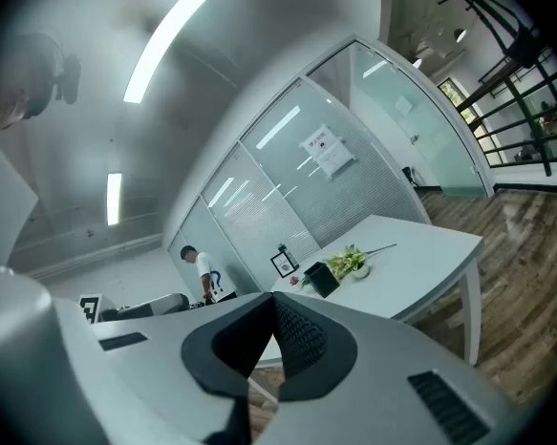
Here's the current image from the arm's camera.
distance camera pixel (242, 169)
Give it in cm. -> ~180.3 cm
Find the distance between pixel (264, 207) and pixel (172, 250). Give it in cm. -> ~293.2 cm
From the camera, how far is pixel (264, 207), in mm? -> ~1767 mm
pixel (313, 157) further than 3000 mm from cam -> no
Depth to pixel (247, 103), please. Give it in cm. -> ~159.5 cm
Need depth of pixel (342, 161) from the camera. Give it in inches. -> ~51.4 in
